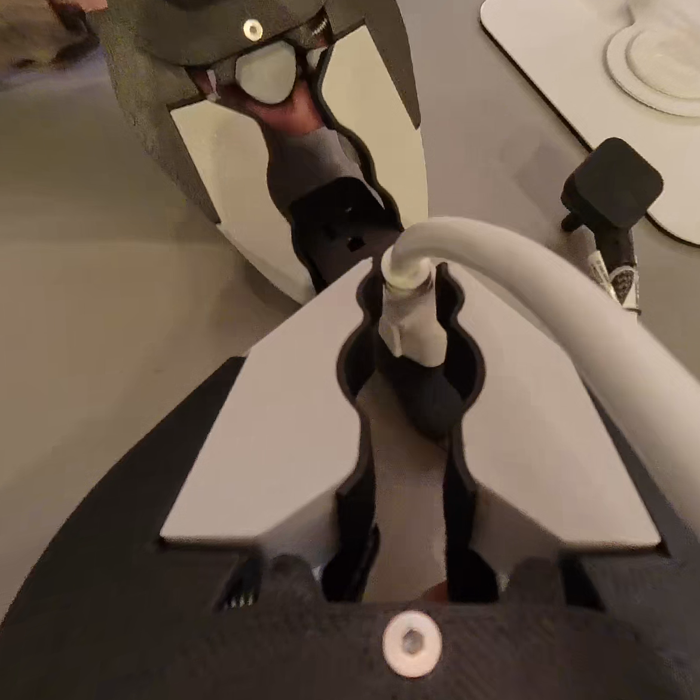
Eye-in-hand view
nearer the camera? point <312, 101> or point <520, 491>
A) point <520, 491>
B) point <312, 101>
A) point <520, 491>
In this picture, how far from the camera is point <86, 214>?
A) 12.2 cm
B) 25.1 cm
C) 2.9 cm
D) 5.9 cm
B) 25.1 cm
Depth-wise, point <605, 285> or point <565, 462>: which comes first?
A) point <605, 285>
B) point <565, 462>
B) point <565, 462>
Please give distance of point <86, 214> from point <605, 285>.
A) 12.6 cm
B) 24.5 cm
B) 24.5 cm
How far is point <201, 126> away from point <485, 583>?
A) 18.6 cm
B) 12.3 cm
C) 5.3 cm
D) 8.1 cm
A) 18.6 cm
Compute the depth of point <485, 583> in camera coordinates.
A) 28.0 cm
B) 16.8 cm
B) 16.8 cm
